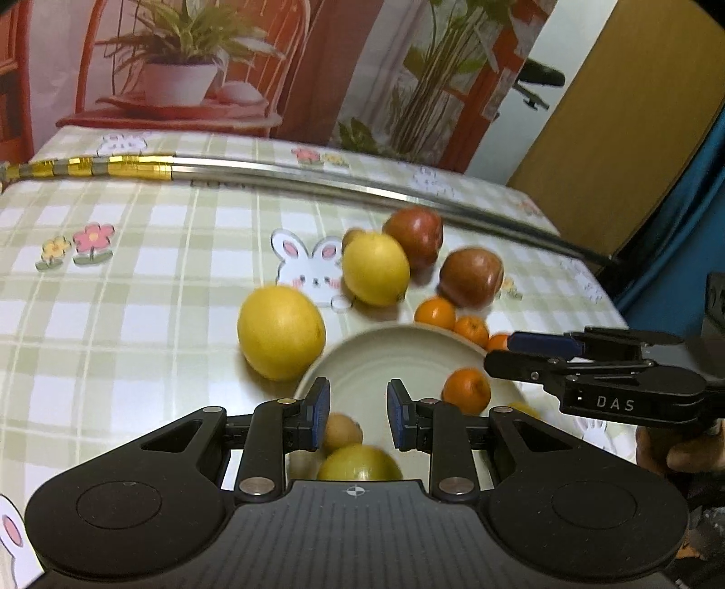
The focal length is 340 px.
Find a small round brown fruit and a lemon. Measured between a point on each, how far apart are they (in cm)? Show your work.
Small round brown fruit: at (416, 228), depth ≈ 29.8 cm
Lemon: at (280, 328), depth ≈ 18.2 cm
Offset across the image ≈ 12.5 cm
Depth offset = 29.8 - 18.2 = 11.6 cm
Total distance = sqrt(offset across the image^2 + depth offset^2) = sqrt(12.5^2 + 11.6^2) = 17.1 cm
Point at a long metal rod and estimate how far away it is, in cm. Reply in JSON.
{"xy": [167, 168], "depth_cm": 28.6}
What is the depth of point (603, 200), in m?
0.57
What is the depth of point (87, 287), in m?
0.19
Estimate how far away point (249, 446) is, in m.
0.07
